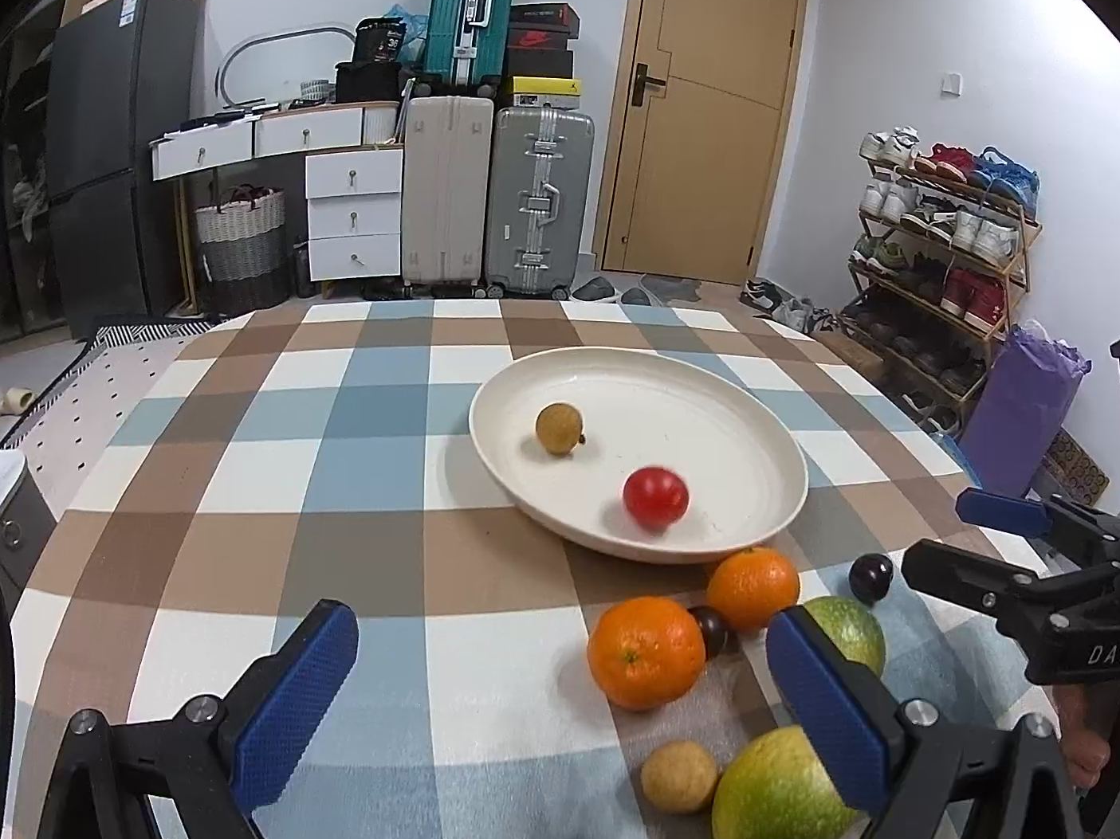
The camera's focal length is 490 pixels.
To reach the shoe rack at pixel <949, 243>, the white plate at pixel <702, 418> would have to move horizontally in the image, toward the right.
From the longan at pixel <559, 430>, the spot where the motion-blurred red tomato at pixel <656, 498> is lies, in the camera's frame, 0.05 meters to the right, 0.04 meters down and 0.05 meters back.
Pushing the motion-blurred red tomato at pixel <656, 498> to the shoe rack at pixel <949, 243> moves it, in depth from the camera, farther
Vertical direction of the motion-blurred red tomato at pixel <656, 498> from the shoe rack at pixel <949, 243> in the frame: down
